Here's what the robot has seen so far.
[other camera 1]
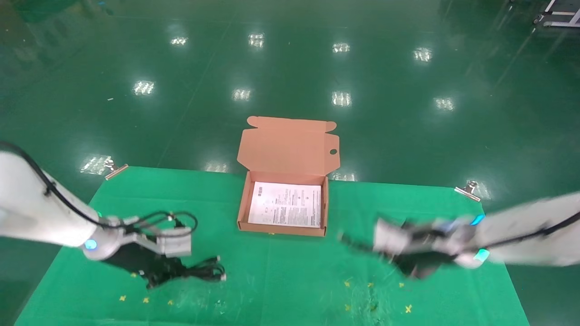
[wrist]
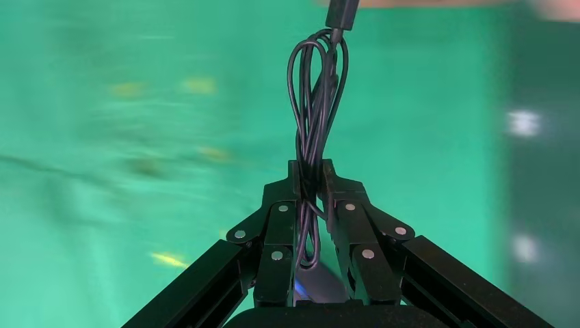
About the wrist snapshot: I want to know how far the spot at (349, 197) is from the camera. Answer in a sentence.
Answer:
The camera is 0.121 m from the spot at (349, 197).
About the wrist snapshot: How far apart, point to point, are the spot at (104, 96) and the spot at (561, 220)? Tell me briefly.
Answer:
Straight line: 0.594 m.
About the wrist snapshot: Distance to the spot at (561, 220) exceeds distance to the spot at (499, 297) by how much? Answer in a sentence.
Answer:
The spot at (561, 220) sits 0.357 m further back.
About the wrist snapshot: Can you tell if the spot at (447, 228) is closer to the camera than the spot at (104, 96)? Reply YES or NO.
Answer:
NO
